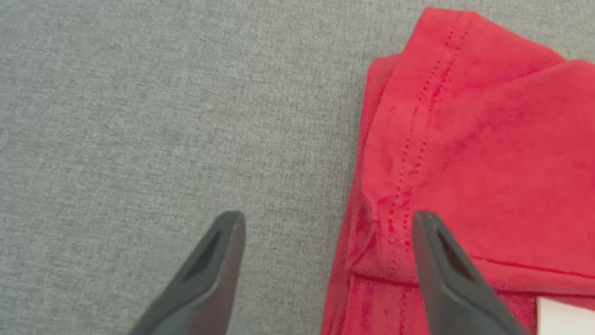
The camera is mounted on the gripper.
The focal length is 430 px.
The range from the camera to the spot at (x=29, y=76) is 18.0 cm.
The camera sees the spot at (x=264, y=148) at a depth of 16.2 cm.
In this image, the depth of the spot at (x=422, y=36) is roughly 15.2 cm.
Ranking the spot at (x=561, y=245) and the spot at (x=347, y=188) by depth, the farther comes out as the spot at (x=347, y=188).
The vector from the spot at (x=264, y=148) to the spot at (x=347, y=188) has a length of 3.5 cm.
